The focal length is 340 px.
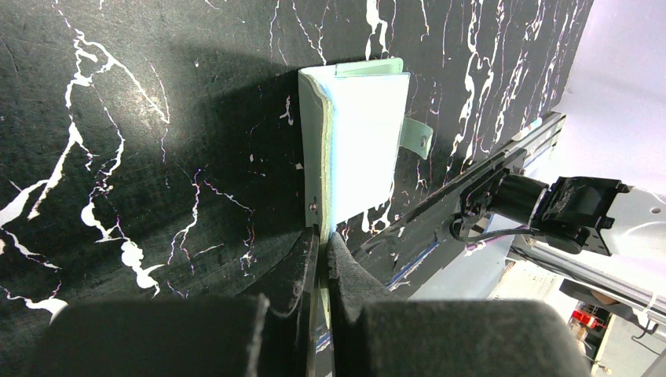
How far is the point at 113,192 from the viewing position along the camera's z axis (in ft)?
0.441

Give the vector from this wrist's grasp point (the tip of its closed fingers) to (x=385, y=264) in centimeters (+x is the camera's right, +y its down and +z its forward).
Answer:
(6.0, 5.4, 18.8)

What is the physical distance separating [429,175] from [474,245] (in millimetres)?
265

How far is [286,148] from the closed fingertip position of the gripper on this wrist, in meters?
0.061

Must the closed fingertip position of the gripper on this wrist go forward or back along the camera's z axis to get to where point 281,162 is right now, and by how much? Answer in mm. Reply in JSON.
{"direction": "forward", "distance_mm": 42}

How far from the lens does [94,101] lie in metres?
0.119

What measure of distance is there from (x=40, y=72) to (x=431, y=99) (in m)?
0.253

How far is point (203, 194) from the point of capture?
0.163 meters

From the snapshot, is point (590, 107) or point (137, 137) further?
point (590, 107)

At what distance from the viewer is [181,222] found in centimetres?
16.1

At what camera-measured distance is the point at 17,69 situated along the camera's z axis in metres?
0.102

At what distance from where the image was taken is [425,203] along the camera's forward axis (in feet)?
1.162

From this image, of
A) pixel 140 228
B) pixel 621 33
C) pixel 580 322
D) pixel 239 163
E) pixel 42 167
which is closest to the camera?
pixel 42 167

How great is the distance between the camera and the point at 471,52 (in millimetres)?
301

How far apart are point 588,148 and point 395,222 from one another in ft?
1.729

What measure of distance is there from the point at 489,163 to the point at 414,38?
0.265m

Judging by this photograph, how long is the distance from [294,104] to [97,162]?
9.5 centimetres

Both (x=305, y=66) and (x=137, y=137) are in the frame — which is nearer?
(x=137, y=137)

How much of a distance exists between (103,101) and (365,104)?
0.126 m

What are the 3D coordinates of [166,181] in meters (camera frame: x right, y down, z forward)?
(-0.070, -0.005, 0.148)

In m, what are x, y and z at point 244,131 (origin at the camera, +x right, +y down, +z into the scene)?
(-0.040, -0.030, 0.167)

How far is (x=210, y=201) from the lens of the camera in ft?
0.549

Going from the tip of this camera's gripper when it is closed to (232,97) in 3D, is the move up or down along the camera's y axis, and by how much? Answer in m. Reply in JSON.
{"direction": "up", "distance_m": 0.061}

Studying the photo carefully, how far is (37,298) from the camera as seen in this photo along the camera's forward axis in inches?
5.07

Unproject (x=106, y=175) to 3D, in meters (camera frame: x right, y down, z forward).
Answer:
(-0.085, -0.006, 0.130)

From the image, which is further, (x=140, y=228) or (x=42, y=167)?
(x=140, y=228)

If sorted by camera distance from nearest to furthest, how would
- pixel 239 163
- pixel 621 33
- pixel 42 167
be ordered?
pixel 42 167
pixel 239 163
pixel 621 33
